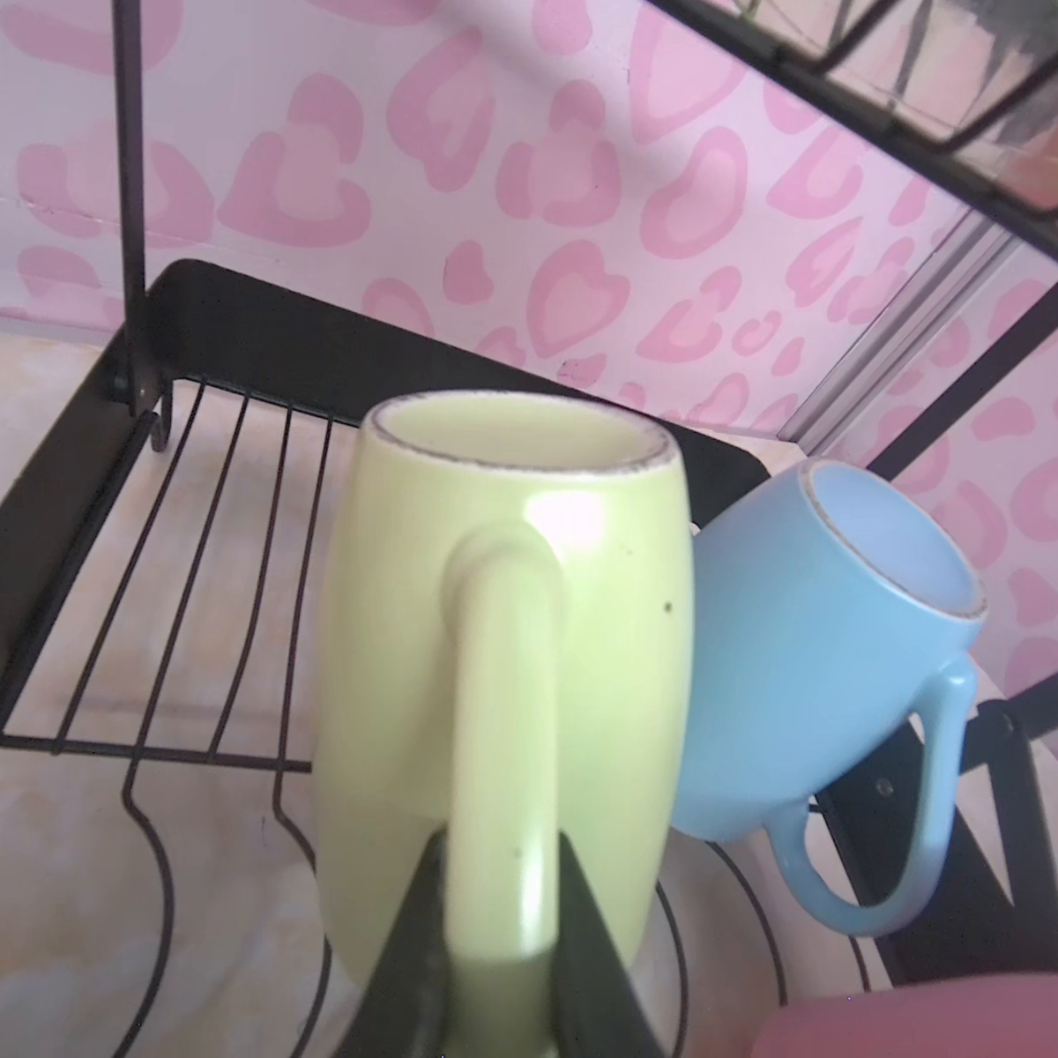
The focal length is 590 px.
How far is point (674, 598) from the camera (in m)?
0.099
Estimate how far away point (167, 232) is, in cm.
28.5
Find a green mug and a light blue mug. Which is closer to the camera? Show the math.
Green mug: pixel (496, 569), depth ≈ 8.1 cm
Light blue mug: pixel (817, 660), depth ≈ 15.4 cm
Comparison: 8.1 < 15.4
Answer: green mug
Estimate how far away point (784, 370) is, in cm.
50.9
